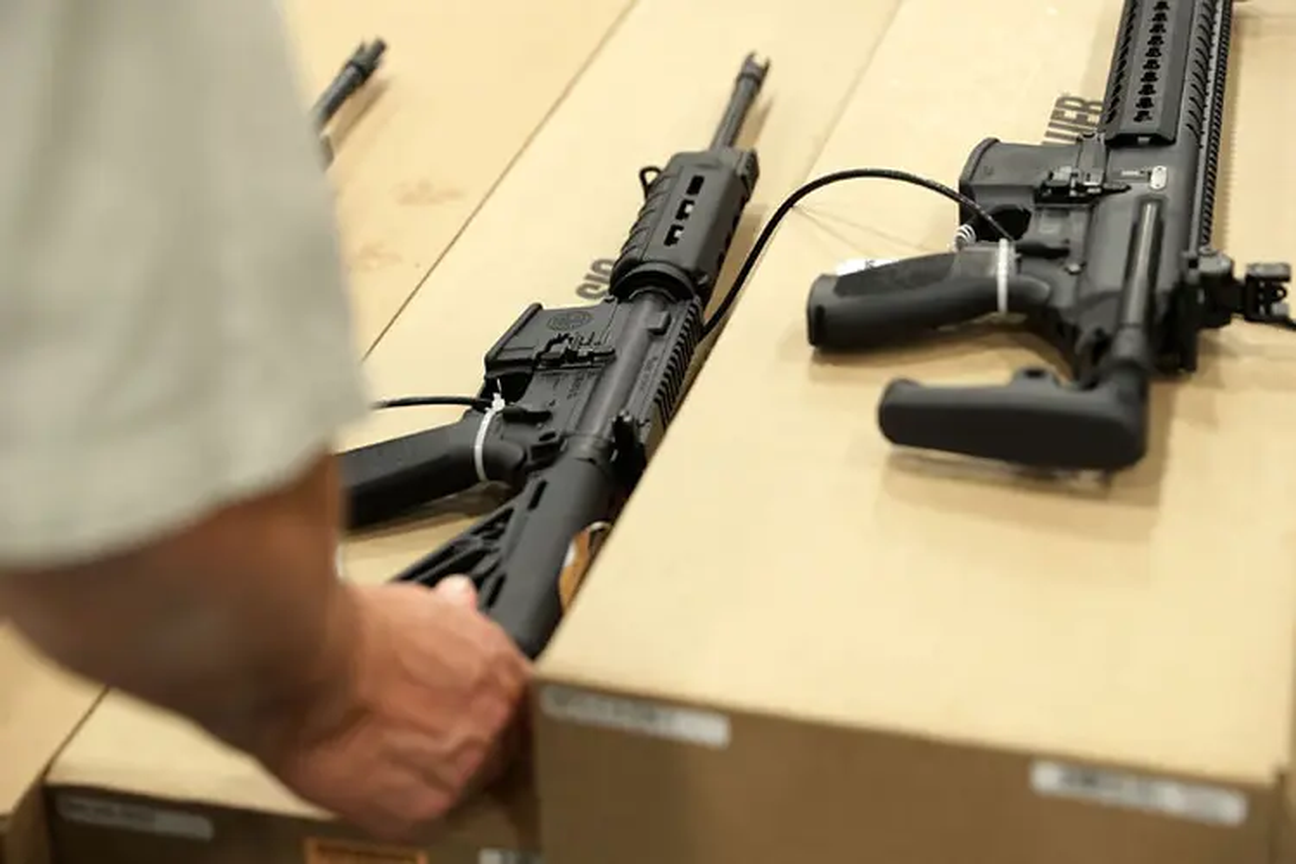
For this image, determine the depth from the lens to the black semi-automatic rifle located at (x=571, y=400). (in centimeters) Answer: 226.2cm
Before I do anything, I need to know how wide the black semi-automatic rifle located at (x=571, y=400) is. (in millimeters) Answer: 165mm
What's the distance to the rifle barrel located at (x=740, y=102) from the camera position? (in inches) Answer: 107.9in
